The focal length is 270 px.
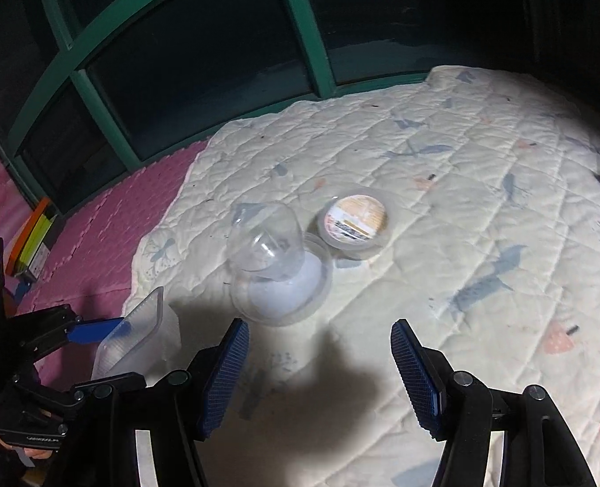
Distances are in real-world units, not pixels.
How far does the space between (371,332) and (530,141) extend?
13.79 inches

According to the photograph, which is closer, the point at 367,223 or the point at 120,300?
the point at 367,223

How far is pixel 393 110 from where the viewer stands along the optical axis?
16.47 inches

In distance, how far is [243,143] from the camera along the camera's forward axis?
1.667ft

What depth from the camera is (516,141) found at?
27.1cm

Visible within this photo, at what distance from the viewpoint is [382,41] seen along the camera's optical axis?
470 millimetres

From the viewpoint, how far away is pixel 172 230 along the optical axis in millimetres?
370

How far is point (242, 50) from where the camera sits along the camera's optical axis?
1.663 feet

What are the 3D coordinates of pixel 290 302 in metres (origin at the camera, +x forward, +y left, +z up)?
(0.231, 0.008, -0.051)

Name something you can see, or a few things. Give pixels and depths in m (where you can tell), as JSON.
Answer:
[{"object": "small labelled tub", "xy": [355, 222], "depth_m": 0.236}, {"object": "clear cup", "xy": [268, 242]}, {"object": "round clear dish", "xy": [286, 291]}, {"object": "tray", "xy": [132, 335], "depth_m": 0.169}, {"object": "green-framed window", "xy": [308, 34]}]

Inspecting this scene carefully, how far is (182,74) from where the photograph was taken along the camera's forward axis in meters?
0.542

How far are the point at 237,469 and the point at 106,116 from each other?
86.6cm

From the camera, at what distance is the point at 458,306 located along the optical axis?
17.5 centimetres

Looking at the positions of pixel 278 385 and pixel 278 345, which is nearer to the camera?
pixel 278 385

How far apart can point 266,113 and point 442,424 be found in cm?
66.2

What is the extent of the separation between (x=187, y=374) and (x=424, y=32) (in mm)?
704

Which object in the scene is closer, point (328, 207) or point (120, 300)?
point (328, 207)

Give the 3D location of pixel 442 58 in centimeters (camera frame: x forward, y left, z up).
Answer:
(46.9, -32.3, 44.3)
